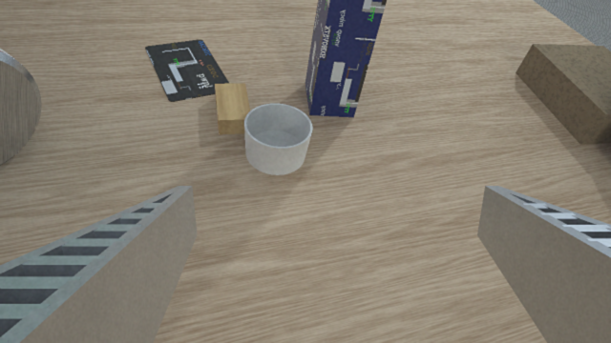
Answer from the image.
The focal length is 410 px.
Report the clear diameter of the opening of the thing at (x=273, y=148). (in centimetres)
4cm

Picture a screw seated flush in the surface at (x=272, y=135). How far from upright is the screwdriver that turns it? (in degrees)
1 degree

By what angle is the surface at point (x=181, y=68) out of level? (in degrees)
0 degrees

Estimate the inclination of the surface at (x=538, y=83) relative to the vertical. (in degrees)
0 degrees

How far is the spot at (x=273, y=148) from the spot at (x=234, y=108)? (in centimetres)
6cm

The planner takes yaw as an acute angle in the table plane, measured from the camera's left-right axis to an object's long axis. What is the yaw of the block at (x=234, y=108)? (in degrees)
78 degrees

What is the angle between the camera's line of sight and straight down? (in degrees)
44 degrees

